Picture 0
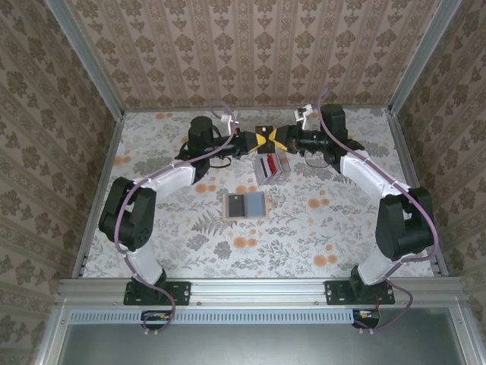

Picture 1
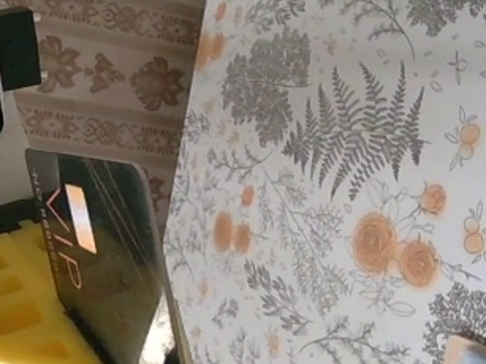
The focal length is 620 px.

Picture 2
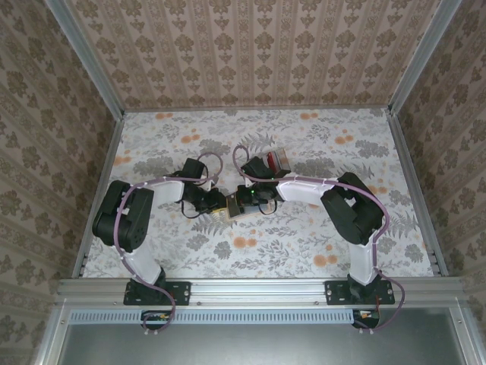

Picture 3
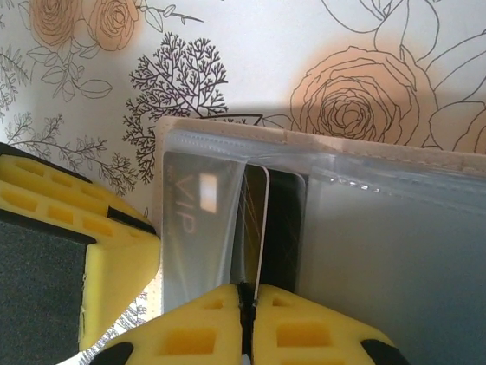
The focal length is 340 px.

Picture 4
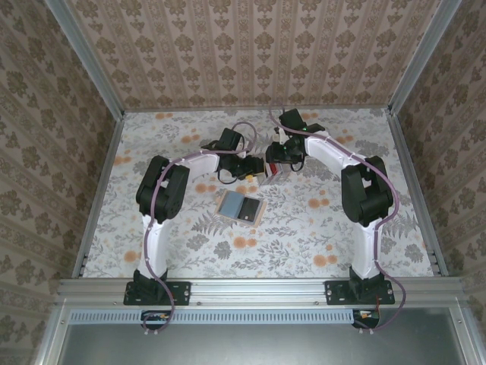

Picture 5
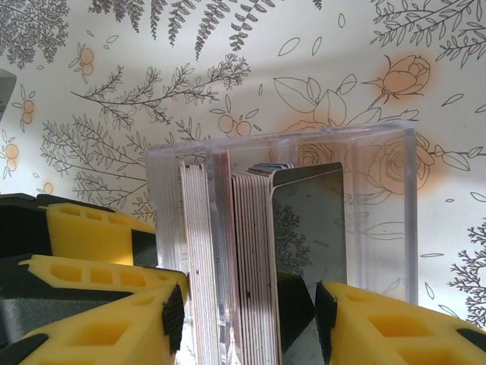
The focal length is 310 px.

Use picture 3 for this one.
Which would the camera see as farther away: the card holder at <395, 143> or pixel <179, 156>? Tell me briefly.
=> Pixel <179, 156>.
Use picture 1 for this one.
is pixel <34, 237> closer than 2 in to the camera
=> no
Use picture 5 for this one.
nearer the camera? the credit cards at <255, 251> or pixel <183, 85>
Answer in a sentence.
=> The closer one is the credit cards at <255, 251>.
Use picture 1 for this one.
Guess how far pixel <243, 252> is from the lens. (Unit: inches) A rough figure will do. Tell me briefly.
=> 23 in.
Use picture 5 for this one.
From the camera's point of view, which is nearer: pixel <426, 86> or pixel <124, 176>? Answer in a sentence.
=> It's pixel <426, 86>.
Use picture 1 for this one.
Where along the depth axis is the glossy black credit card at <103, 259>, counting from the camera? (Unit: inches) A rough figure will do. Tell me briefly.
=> Somewhere near 4 in.
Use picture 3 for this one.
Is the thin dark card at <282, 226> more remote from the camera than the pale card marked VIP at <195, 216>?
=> no
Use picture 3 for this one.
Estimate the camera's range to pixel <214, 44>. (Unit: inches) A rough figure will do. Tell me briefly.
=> Somewhere near 5 in.
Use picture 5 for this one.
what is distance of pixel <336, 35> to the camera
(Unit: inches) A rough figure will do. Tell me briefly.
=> 6 in from the camera.
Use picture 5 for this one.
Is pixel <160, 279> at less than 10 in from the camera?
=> yes
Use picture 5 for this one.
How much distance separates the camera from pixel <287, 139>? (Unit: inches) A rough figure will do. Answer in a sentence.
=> It's roughly 6 in from the lens.
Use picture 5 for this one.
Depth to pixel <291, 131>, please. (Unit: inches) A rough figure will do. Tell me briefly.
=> Estimated at 6 in.
